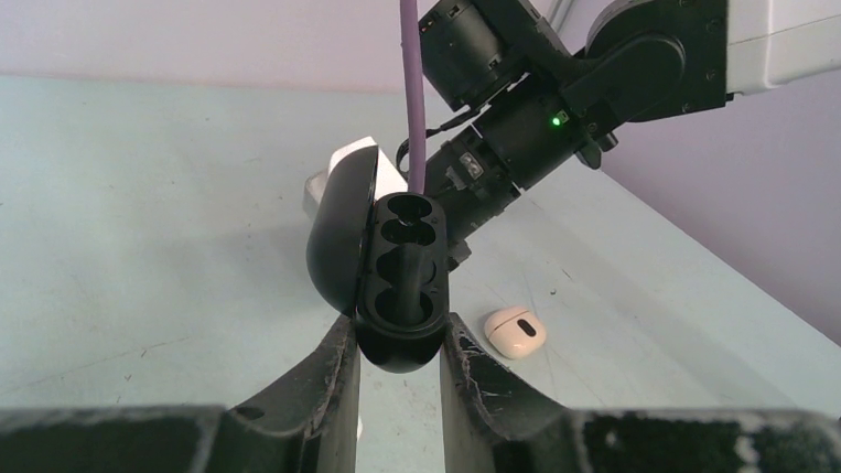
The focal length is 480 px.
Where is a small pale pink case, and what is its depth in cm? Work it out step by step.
Location: (515, 331)
Endpoints: (498, 311), (531, 351)
Apparent size = √((531 - 498)² + (351 - 311)²) = 52 px
Actual size ≈ 4.4 cm
Distance from the camera = focal length · actual size / apparent size = 480 · 4.4 / 52 = 40.6 cm
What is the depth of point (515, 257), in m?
0.52
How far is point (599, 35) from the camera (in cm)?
24.8
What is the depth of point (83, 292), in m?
0.32
